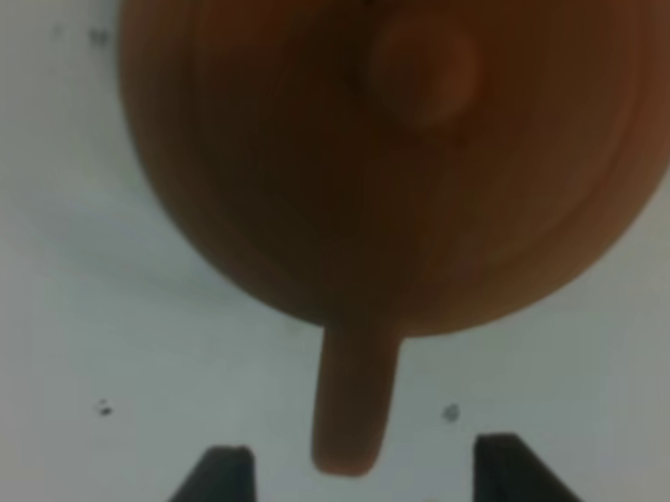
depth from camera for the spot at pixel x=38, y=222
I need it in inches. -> 7.6 inches
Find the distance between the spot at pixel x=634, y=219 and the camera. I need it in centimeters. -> 18.5 centimeters
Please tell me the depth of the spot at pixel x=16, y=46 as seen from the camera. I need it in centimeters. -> 18.3 centimeters
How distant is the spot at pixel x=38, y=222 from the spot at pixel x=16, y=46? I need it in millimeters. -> 37 millimeters
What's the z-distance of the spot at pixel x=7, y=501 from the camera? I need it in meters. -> 0.209 meters
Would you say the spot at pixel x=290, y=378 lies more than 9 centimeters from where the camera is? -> yep
